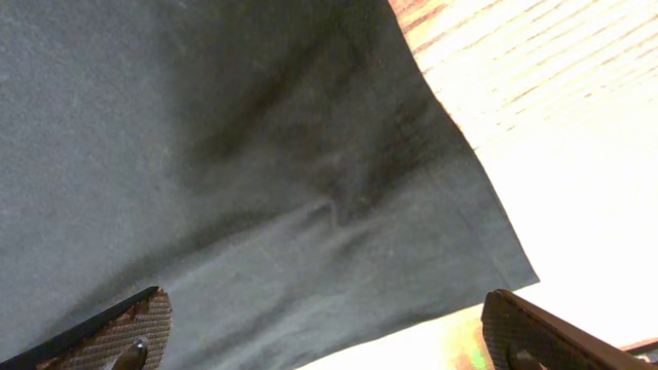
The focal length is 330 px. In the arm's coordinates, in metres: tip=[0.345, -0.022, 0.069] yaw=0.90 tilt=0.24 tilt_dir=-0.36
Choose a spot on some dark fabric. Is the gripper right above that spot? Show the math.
Dark fabric: pixel (243, 171)
Going straight down, the gripper lands at: (315, 160)
Gap right in the image ≈ -0.035 m
Gap up in the image ≈ -0.005 m
Image right, in the arm's axes = (cos(yaw), sin(yaw)) = (cos(0.90), sin(0.90)) = (0.622, 0.783)
Image up, in the arm's axes = (-sin(yaw), cos(yaw)) = (-0.783, 0.622)
Move = gap right · image right + gap up · image up = -0.035 · (0.622, 0.783) + (-0.005) · (-0.783, 0.622) = (-0.018, -0.031) m
Target = tip + move = (0.345, -0.022) + (-0.018, -0.031) = (0.327, -0.053) m
Distance to move = √((-0.018)² + (-0.031)²) = 0.036 m
Lined up (within 0.02 m)? 0.036 ≥ 0.02, so no
